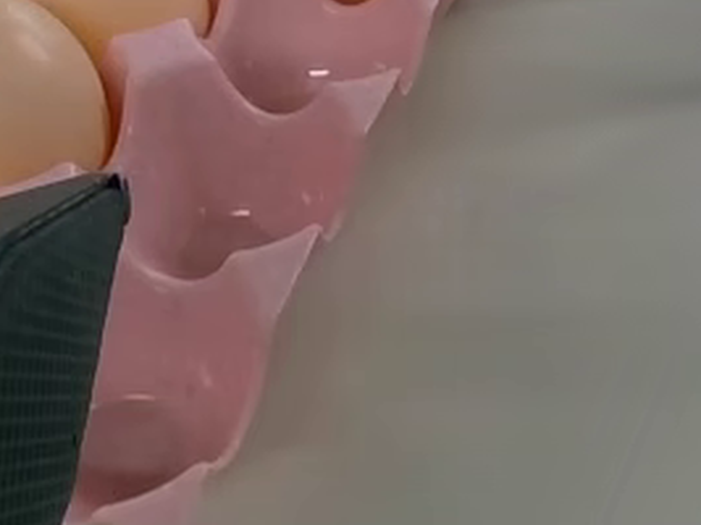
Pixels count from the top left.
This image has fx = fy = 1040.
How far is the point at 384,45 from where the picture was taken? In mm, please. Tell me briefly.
The distance from the camera to the point at 384,45 is 209 mm.
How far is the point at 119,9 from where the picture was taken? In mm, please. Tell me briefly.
The distance from the camera to the point at 119,9 is 187 mm.
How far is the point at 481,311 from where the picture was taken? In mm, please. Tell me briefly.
The distance from the camera to the point at 481,311 is 205 mm.
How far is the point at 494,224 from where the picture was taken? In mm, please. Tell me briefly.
The distance from the camera to the point at 494,224 is 223 mm.
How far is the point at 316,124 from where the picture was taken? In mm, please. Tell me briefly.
The distance from the camera to the point at 316,124 is 179 mm.
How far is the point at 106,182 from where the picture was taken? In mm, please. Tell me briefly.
The distance from the camera to the point at 106,182 is 104 mm.
